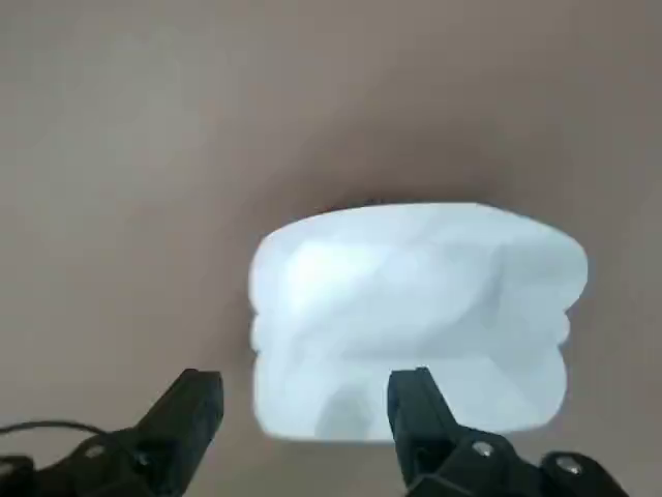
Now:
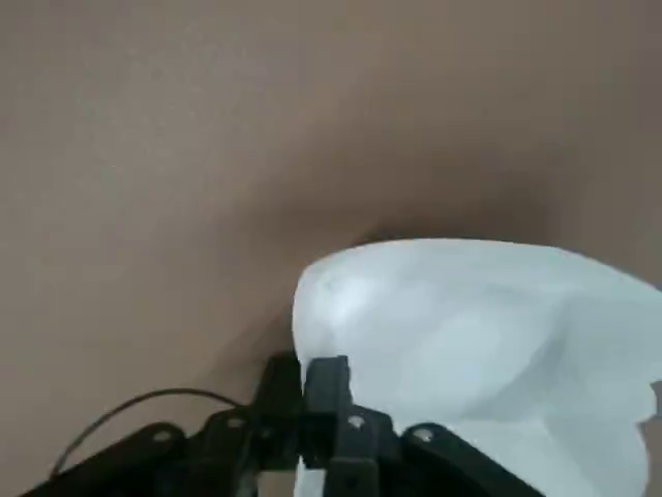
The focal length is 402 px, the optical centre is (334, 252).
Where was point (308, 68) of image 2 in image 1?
[317, 56]
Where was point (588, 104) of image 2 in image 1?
[555, 87]
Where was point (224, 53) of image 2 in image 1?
[246, 42]
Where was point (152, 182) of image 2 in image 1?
[184, 153]
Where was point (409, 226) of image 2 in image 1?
[402, 192]
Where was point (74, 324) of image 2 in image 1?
[118, 276]
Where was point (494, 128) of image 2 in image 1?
[475, 108]
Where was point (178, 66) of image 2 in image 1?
[206, 53]
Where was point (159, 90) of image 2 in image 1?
[190, 74]
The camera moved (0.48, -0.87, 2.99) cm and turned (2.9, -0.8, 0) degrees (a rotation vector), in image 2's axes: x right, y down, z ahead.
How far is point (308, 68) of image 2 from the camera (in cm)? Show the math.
In image 1: (317, 56)
Lens distortion: small
Without the rotation = (317, 56) rotated by (-2.9, 0.8, 0) degrees = (323, 81)
Disparity in x = 323 − 308 = 15 px
Pixels from centre = 323 − 334 = -11 px
Depth = (focal length × move right − pixels from centre × move ahead) ÷ disparity = (402 × 0.48 − (-11) × 2.99) ÷ 15 = (192.96 − (-32.89)) ÷ 15 = 225.85 ÷ 15 = 15.1 cm
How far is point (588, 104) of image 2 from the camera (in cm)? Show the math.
In image 1: (555, 87)
Lens distortion: small
Without the rotation = (555, 87) rotated by (-2.9, 0.8, 0) degrees = (558, 109)
Disparity in x = 558 − 588 = -30 px
Pixels from centre = 558 − 334 = 224 px
Depth = (focal length × move right − pixels from centre × move ahead) ÷ disparity = (402 × 0.48 − 224 × 2.99) ÷ (-30) = (192.96 − 669.76) ÷ (-30) = -476.8 ÷ (-30) = 15.9 cm
